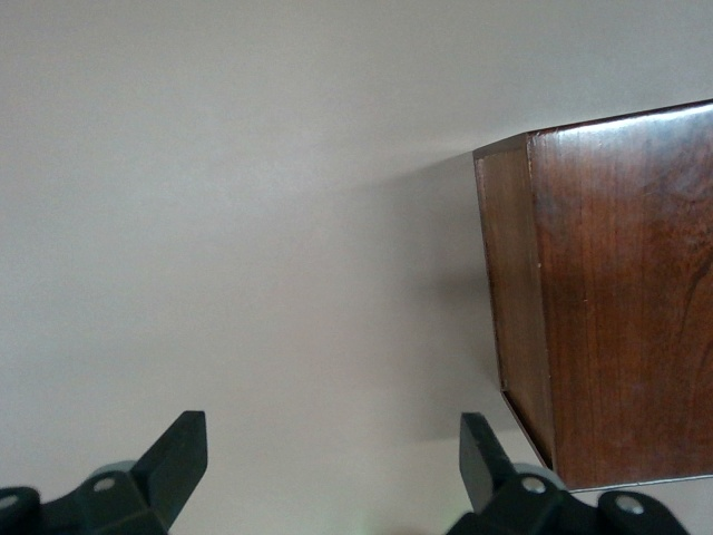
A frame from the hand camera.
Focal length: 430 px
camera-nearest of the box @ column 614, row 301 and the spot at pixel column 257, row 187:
the box @ column 614, row 301
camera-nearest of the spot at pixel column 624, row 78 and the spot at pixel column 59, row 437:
the spot at pixel column 624, row 78
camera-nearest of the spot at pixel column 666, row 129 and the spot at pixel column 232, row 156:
the spot at pixel column 666, row 129
